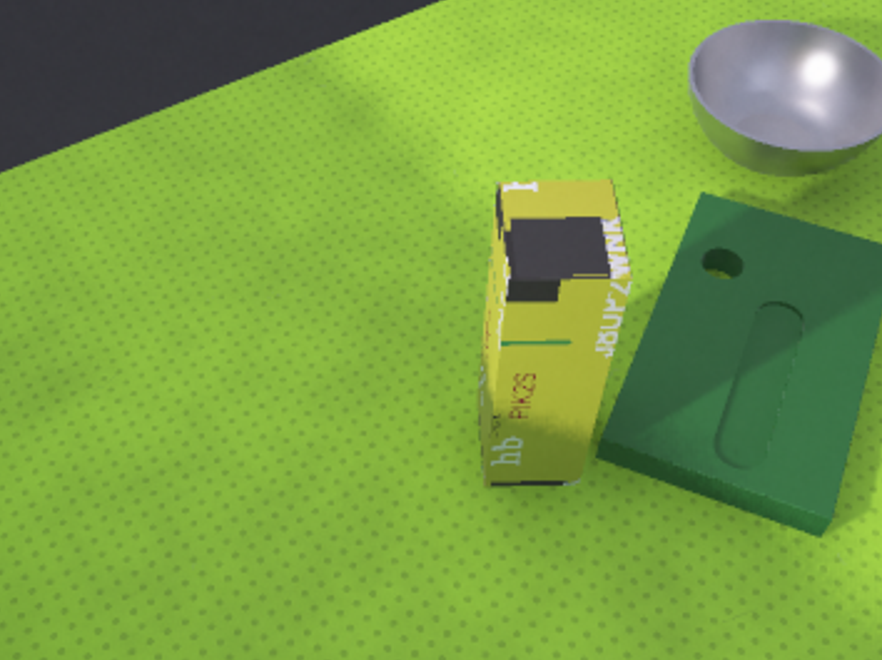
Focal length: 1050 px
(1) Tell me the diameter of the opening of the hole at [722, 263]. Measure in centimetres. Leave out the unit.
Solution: 2.5
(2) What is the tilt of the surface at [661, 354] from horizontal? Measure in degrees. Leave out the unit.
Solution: 0
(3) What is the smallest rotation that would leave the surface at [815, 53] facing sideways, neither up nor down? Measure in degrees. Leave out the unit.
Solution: 22
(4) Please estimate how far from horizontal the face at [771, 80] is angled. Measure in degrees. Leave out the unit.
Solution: 48
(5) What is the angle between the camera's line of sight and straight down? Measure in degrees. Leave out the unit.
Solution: 40
